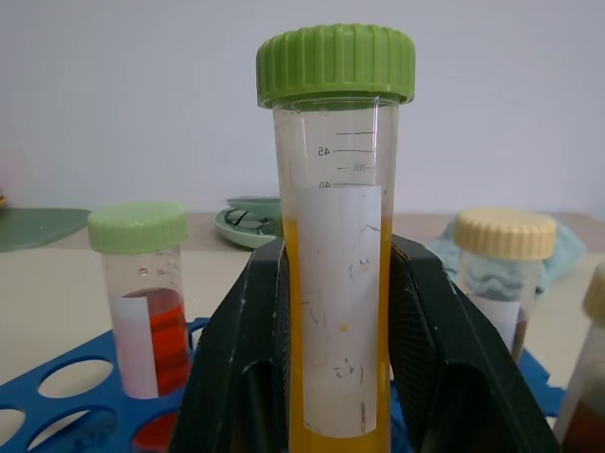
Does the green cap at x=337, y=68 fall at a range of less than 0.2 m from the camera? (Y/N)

Y

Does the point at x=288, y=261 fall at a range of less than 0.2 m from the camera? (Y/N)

Y

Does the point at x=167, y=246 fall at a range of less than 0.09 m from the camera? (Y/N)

N

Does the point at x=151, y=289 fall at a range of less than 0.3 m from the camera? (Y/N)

Y

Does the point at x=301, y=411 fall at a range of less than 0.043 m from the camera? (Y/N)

N

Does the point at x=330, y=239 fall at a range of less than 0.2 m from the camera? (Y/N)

Y

